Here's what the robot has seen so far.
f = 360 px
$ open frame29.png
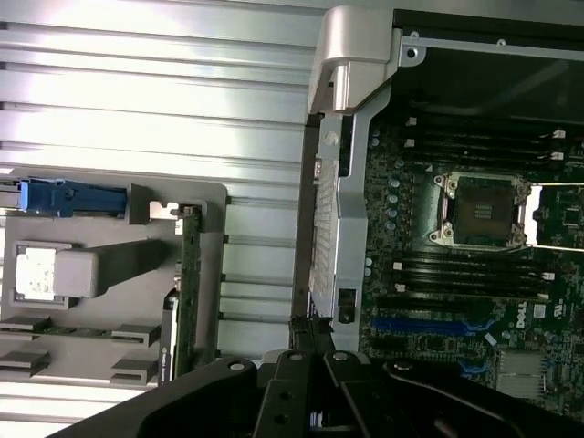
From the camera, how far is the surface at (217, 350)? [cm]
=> 36.9 centimeters
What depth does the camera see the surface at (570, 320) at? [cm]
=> 35.7 centimeters
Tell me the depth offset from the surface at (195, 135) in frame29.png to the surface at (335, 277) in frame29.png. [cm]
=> -16.2 centimeters
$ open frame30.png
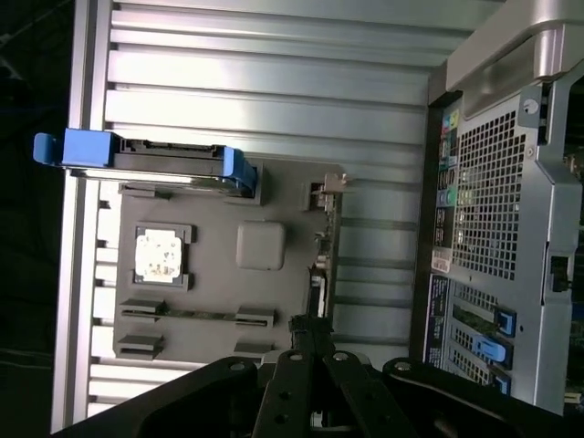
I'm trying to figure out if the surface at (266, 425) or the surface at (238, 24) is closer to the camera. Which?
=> The surface at (266, 425)
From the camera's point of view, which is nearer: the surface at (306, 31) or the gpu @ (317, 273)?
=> The gpu @ (317, 273)
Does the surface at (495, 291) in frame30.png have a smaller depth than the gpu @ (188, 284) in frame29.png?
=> Yes
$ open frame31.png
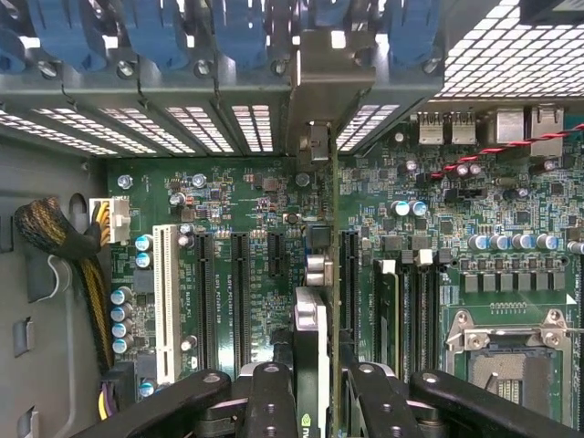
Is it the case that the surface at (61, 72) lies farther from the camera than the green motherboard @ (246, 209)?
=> No
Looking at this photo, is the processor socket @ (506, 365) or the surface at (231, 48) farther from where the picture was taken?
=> The processor socket @ (506, 365)
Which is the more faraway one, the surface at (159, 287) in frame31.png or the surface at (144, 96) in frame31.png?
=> The surface at (159, 287) in frame31.png
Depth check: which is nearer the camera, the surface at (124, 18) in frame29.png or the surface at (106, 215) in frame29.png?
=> The surface at (106, 215) in frame29.png
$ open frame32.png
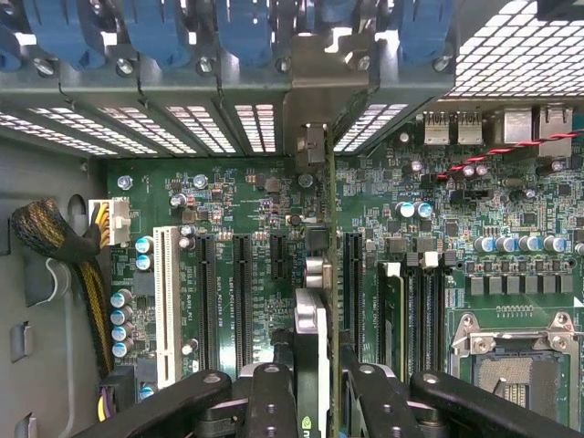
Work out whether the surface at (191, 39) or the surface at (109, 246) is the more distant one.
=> The surface at (109, 246)
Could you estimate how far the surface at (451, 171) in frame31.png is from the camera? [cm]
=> 20.1 centimeters
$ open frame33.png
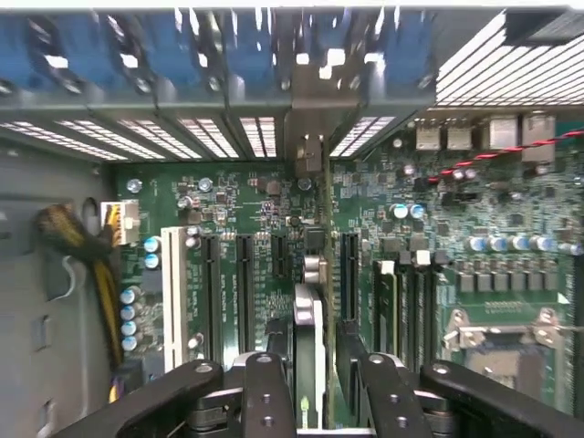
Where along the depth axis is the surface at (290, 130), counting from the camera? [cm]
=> 13.8 centimeters
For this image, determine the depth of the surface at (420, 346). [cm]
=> 21.5 centimeters
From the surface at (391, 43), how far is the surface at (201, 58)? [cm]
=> 5.1 centimeters
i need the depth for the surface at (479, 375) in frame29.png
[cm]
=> 35.4 centimeters
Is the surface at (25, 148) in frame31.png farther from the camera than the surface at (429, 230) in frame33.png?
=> No
